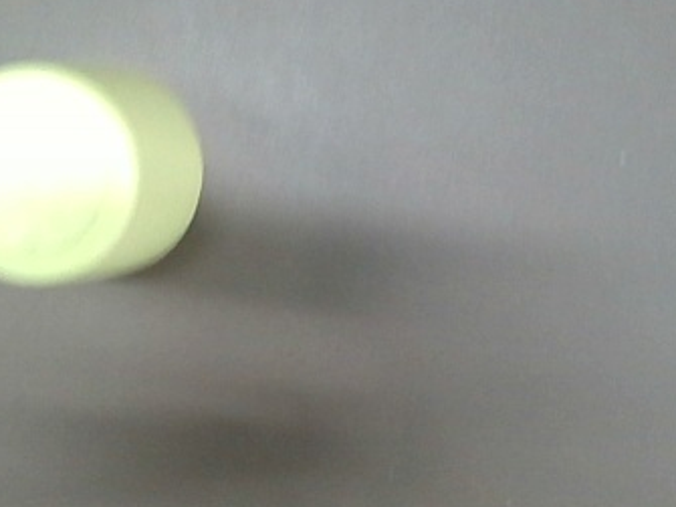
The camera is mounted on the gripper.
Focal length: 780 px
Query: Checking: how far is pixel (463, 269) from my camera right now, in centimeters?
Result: 29.3 cm
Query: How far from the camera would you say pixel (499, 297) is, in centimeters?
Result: 29.5 cm
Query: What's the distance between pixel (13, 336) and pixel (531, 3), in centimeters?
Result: 22.4 cm
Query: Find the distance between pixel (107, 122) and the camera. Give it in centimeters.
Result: 19.7 cm
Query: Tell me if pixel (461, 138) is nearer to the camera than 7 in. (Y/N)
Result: N
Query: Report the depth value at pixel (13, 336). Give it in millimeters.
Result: 282 mm
